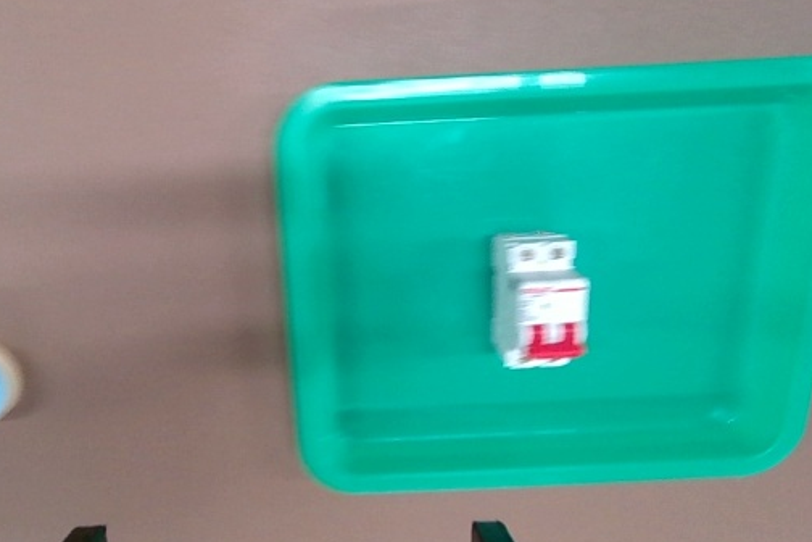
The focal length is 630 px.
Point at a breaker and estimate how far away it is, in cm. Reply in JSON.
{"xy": [540, 296], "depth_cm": 34.1}
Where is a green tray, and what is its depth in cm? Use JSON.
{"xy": [690, 176], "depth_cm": 38.5}
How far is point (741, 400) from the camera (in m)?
0.428
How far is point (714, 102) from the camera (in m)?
0.368
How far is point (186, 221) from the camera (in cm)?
39.8
